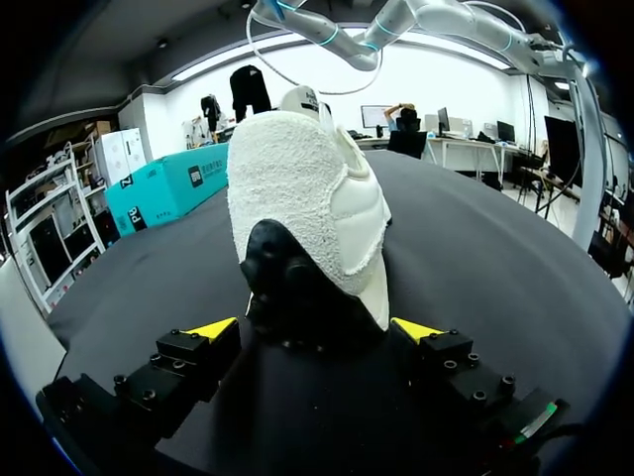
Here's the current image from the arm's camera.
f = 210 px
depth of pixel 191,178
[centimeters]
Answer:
46.8 cm
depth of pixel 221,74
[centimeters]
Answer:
234.4 cm
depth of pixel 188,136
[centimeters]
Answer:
282.5 cm
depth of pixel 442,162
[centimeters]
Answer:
263.4 cm
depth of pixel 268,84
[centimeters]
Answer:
245.7 cm
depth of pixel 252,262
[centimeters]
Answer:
7.8 cm
